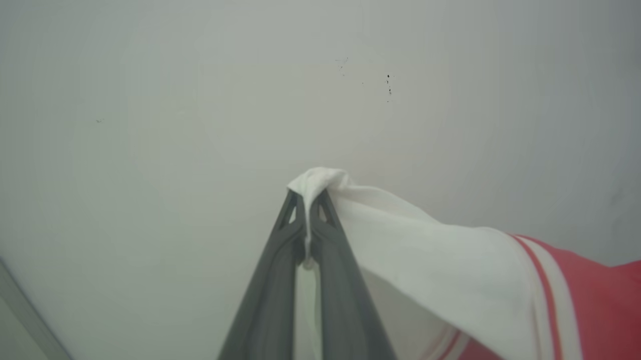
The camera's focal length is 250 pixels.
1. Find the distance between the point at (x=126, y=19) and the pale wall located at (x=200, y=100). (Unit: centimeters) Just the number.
16.7
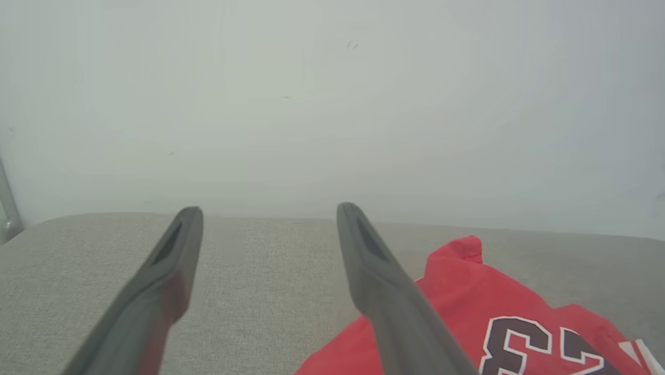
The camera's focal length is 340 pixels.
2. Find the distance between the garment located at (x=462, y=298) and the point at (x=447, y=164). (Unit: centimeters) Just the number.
41.6
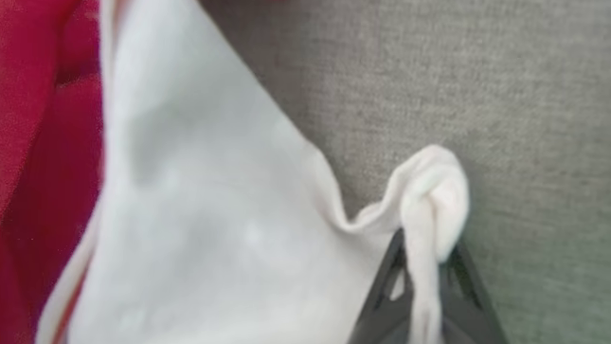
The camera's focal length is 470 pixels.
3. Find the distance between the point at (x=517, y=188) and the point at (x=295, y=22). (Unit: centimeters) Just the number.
6.4
